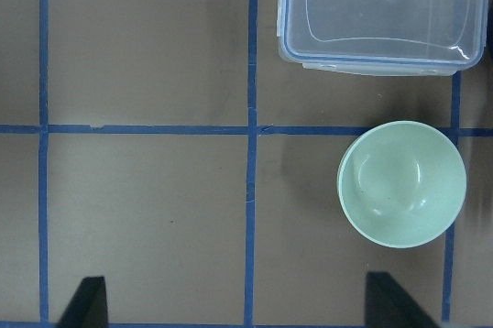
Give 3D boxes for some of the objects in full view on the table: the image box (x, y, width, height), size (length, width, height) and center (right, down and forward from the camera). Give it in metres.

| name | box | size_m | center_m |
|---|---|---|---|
| light green bowl | [337, 121, 129, 127] | [0.130, 0.123, 0.051] | [0.165, 0.021, 0.496] |

